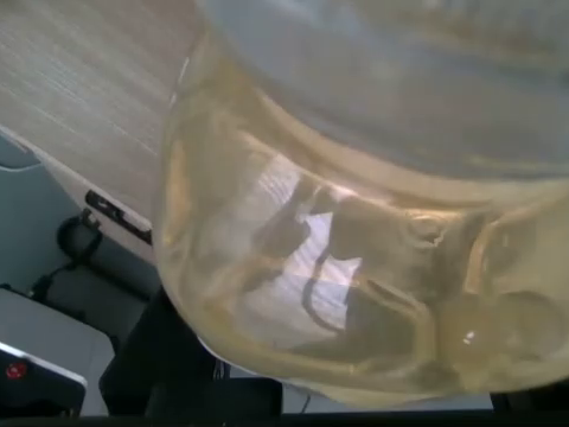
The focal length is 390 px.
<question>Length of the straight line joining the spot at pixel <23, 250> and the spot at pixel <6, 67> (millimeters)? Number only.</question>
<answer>755</answer>
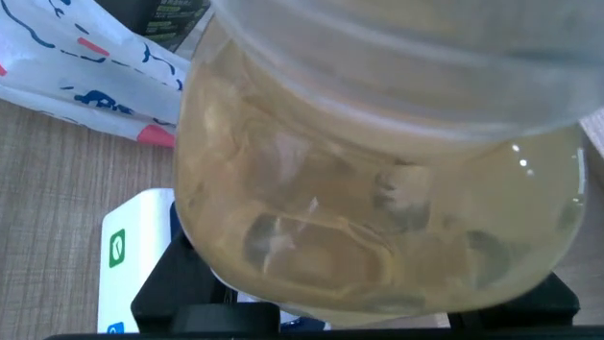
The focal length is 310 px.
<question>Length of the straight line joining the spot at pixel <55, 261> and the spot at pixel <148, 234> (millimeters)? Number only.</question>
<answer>55</answer>
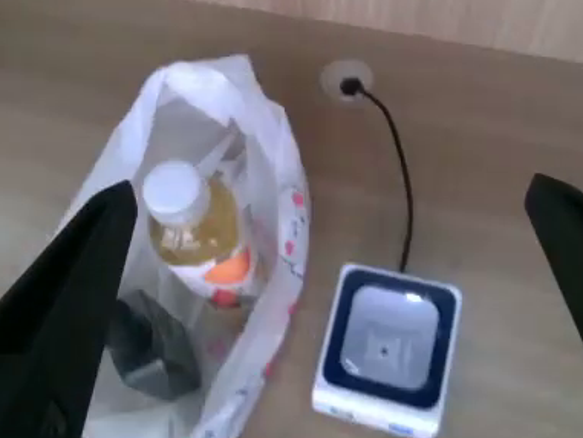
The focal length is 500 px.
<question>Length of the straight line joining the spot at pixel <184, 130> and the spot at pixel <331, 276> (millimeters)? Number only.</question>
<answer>192</answer>
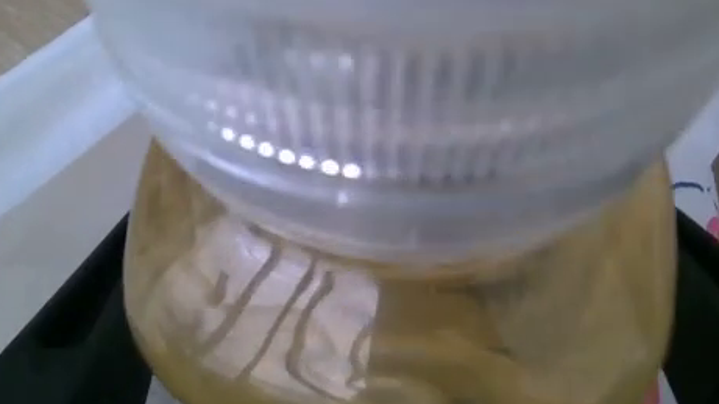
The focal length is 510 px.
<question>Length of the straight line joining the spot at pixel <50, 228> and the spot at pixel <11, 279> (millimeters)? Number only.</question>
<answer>26</answer>
